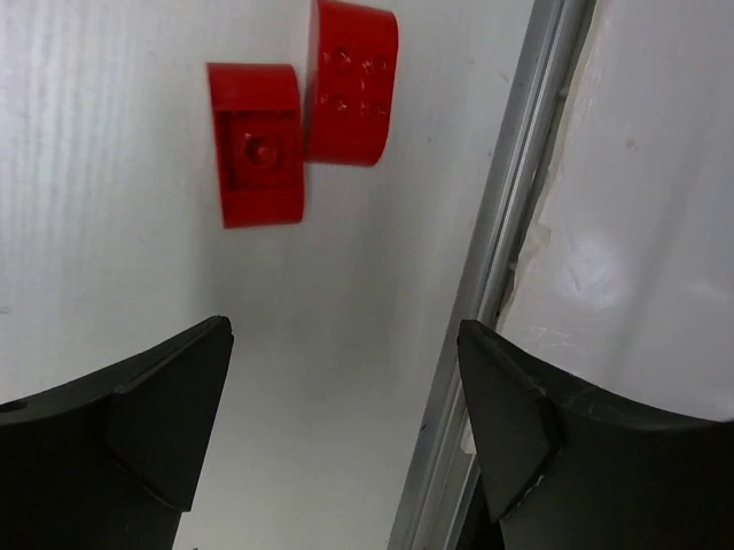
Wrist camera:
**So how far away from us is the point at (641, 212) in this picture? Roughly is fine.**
~25 centimeters

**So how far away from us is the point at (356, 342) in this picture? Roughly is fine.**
~23 centimeters

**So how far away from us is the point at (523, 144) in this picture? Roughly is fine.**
~22 centimeters

